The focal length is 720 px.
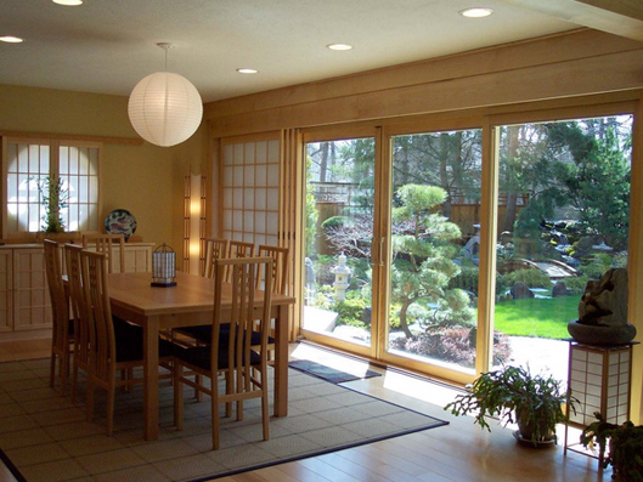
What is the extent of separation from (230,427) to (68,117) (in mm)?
4279

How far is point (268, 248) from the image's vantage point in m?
5.20

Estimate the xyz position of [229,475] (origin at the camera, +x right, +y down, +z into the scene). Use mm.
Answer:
(-445, 1132, 3485)

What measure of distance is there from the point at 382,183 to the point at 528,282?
61.9 inches

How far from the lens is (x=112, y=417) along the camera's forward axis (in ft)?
13.3

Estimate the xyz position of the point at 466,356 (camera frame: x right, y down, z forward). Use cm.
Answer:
(105, 83, 521)

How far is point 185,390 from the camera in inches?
196

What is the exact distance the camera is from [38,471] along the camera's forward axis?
11.4 feet

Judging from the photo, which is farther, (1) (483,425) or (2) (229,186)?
(2) (229,186)

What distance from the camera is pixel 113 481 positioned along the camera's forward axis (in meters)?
3.38

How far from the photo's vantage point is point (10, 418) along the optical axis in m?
4.30

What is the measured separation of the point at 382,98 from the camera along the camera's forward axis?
562 cm

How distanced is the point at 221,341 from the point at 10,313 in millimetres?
3051

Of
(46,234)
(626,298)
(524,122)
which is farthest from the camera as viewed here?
(46,234)

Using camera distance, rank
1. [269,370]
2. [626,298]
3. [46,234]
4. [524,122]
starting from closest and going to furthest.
[626,298] < [524,122] < [269,370] < [46,234]

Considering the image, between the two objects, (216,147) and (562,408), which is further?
(216,147)

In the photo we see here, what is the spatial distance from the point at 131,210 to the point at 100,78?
1646 millimetres

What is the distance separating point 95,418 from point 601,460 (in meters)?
2.85

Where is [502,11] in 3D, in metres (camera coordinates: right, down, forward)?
(0.97, -1.23, 3.87)

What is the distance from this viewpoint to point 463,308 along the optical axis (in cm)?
521

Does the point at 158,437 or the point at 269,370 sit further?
the point at 269,370

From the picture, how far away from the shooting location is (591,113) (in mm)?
4274

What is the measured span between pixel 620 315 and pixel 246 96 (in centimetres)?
455
